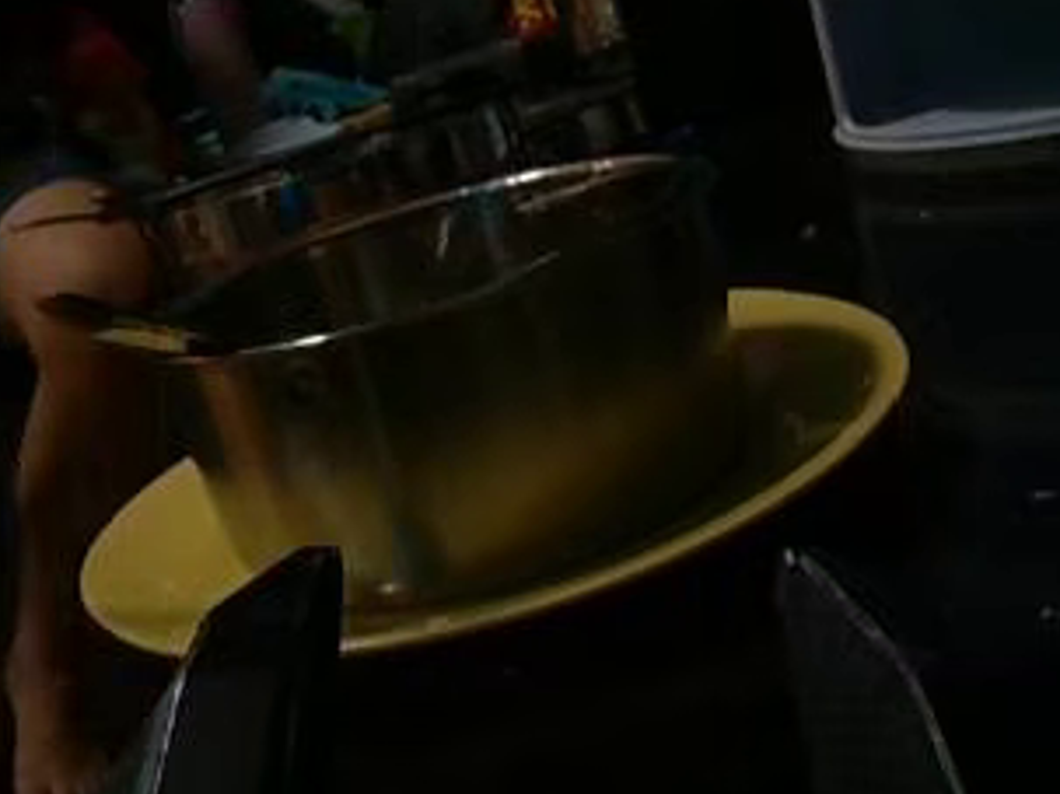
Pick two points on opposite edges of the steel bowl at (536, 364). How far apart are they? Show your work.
Physical size: about 12.3 cm
Edges: (202, 467), (726, 306)
Apparent size = sqrt((726 - 202)^2 + (467 - 306)^2) = 548 px
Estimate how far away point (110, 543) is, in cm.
38.1
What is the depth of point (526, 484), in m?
0.295
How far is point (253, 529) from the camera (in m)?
0.322
